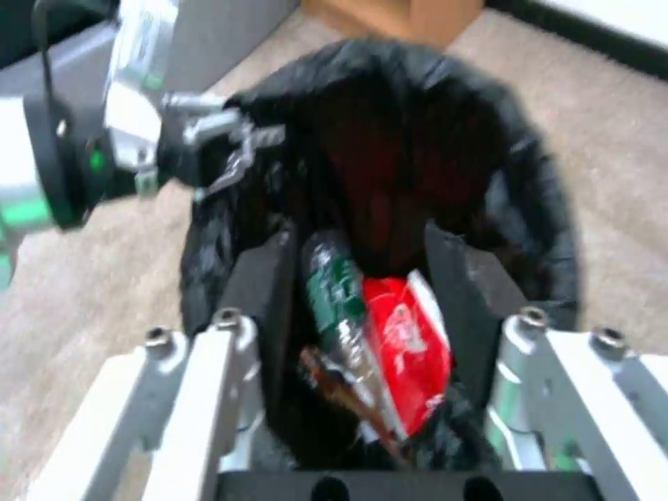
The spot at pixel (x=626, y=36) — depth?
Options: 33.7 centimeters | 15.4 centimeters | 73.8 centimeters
73.8 centimeters
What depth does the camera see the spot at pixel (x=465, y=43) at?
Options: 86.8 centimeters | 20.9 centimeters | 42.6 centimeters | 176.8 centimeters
86.8 centimeters
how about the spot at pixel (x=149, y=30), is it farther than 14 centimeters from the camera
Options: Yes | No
Yes
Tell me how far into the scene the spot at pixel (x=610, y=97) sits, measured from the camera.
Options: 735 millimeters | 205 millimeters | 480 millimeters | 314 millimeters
735 millimeters
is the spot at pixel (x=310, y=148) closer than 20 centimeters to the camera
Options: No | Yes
No
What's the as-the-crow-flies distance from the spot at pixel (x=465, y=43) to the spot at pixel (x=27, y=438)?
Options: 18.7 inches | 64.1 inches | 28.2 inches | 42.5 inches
42.5 inches
